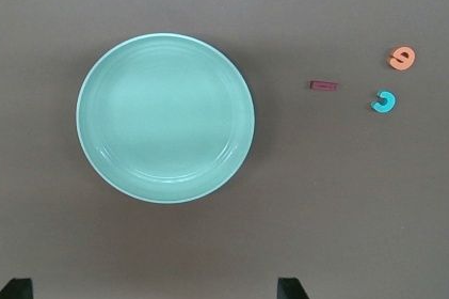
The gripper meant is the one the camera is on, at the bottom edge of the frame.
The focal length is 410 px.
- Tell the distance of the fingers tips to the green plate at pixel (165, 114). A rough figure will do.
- 32 cm.
